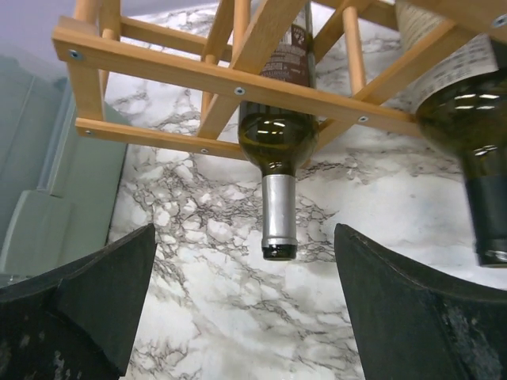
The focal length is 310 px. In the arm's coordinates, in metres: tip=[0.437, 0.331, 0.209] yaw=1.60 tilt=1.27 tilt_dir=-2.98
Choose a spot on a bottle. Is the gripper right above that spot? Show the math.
Bottle: at (277, 138)
Going straight down, the gripper lands at: (328, 274)
Gap right in the picture: about -0.009 m
Gap up in the picture: about 0.100 m
Picture right, in the arm's axes = (cos(yaw), sin(yaw)) = (cos(1.60), sin(1.60)) = (-0.029, 1.000)
Picture up, in the arm's axes = (-sin(yaw), cos(yaw)) = (-1.000, -0.029)
Move = gap right * picture right + gap up * picture up = -0.009 * (-0.029, 1.000) + 0.100 * (-1.000, -0.029) = (-0.100, -0.012) m
Target = tip + move = (0.437, 0.331) + (-0.100, -0.012) = (0.337, 0.319) m
Length of the move = sqrt((-0.100)^2 + (-0.012)^2) = 0.101 m
Lined up (within 0.02 m)? 0.101 >= 0.02, so no
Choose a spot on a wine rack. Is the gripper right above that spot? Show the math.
Wine rack: at (87, 43)
Going straight down, the gripper lands at: (328, 274)
Gap right in the picture: about -0.077 m
Gap up in the picture: about 0.110 m
Picture right, in the arm's axes = (cos(yaw), sin(yaw)) = (cos(1.60), sin(1.60)) = (-0.029, 1.000)
Picture up, in the arm's axes = (-sin(yaw), cos(yaw)) = (-1.000, -0.029)
Move = gap right * picture right + gap up * picture up = -0.077 * (-0.029, 1.000) + 0.110 * (-1.000, -0.029) = (-0.108, -0.080) m
Target = tip + move = (0.437, 0.331) + (-0.108, -0.080) = (0.329, 0.251) m
Length of the move = sqrt((-0.108)^2 + (-0.080)^2) = 0.134 m
Lined up (within 0.02 m)? 0.134 >= 0.02, so no
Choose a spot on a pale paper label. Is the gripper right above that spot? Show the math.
Pale paper label: at (474, 59)
Going straight down, the gripper lands at: (328, 274)
Gap right in the picture: about 0.132 m
Gap up in the picture: about 0.113 m
Picture right, in the arm's axes = (cos(yaw), sin(yaw)) = (cos(1.60), sin(1.60)) = (-0.029, 1.000)
Picture up, in the arm's axes = (-sin(yaw), cos(yaw)) = (-1.000, -0.029)
Move = gap right * picture right + gap up * picture up = 0.132 * (-0.029, 1.000) + 0.113 * (-1.000, -0.029) = (-0.117, 0.129) m
Target = tip + move = (0.437, 0.331) + (-0.117, 0.129) = (0.320, 0.460) m
Length of the move = sqrt((-0.117)^2 + 0.129^2) = 0.174 m
Lined up (within 0.02 m)? 0.174 >= 0.02, so no
